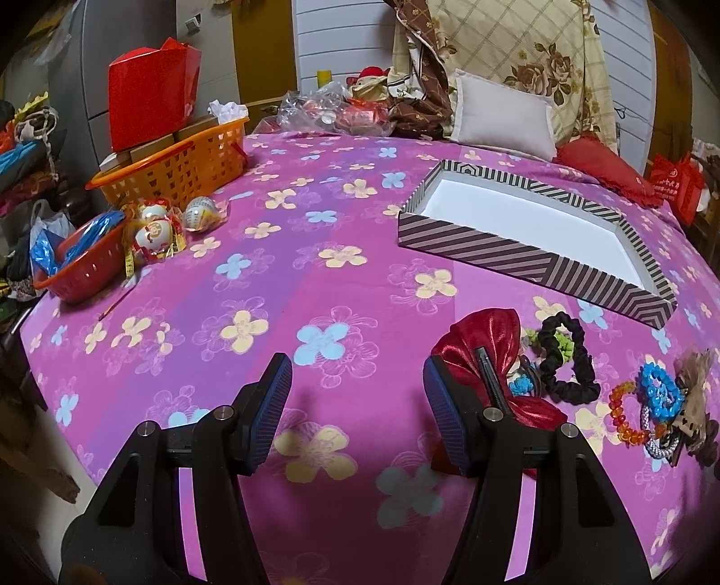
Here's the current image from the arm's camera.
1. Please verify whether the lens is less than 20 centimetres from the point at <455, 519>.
Yes.
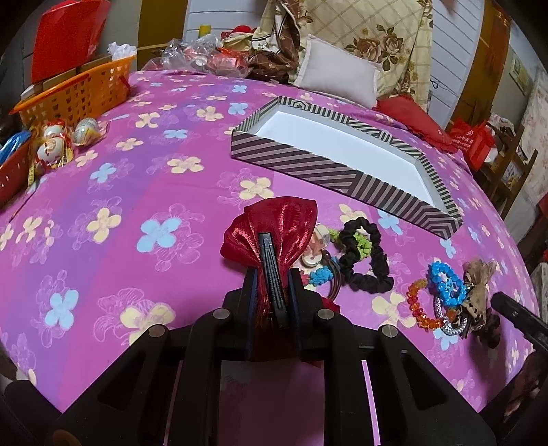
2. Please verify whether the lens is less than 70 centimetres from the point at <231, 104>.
Yes.
